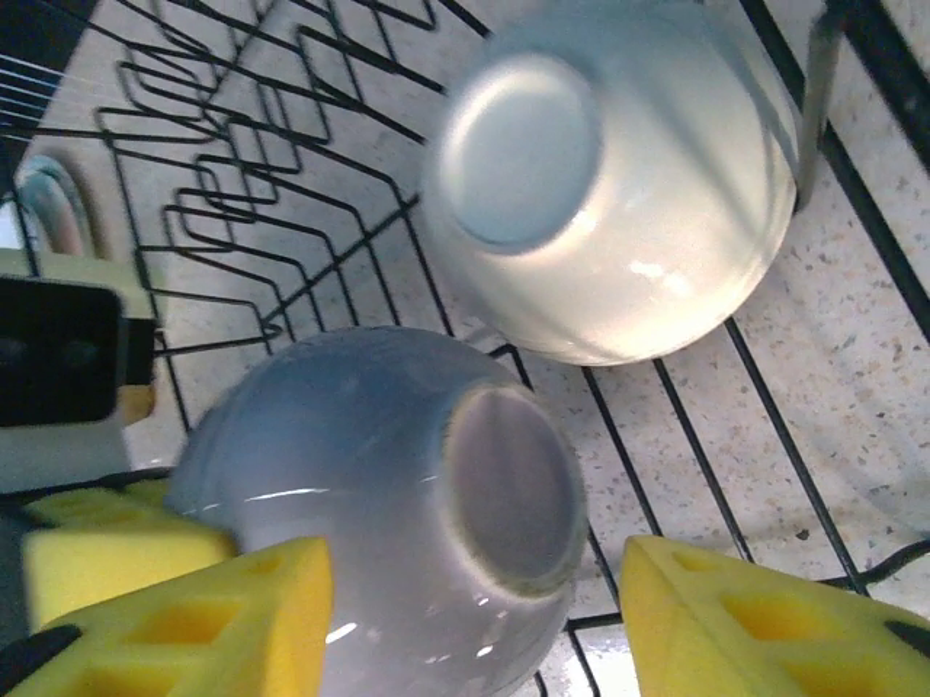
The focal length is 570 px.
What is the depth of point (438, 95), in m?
0.265
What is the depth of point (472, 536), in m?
0.116
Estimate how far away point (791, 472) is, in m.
0.190
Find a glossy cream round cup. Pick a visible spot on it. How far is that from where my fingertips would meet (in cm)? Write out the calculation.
Where the fingertips would meet: at (475, 565), depth: about 9.3 cm
Glossy cream round cup: at (611, 189), depth: about 13.1 cm
Ahead = object depth - fingertip depth = 13.1 - 9.3 = 3.8 cm
Right of the fingertips: about 3.2 cm
Down from the fingertips: about -7.3 cm
Total distance = sqrt(ahead^2 + right^2 + down^2) = sqrt(3.8^2 + 3.2^2 + (-7.3)^2) = 8.8 cm
